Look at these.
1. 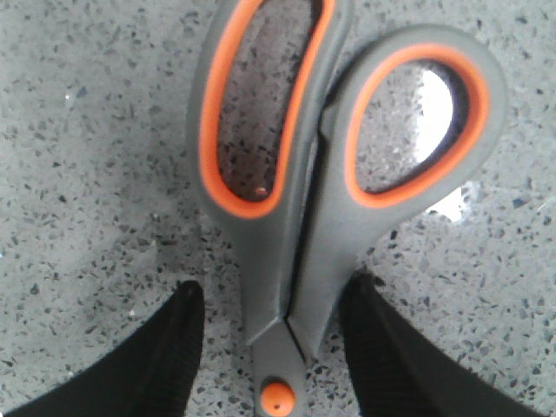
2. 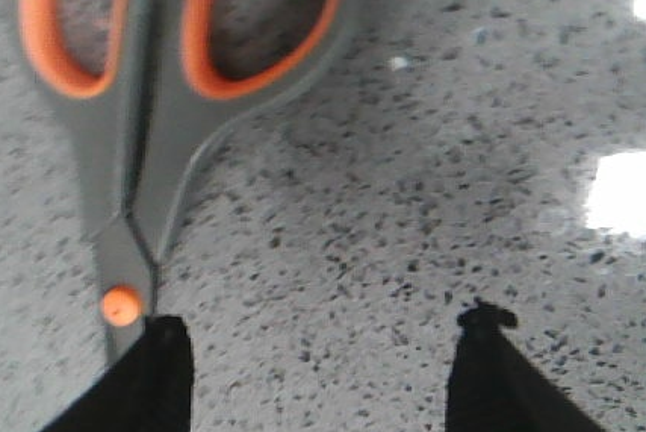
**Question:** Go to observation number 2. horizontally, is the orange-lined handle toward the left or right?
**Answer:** left

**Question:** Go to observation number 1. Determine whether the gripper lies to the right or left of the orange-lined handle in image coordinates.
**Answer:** left

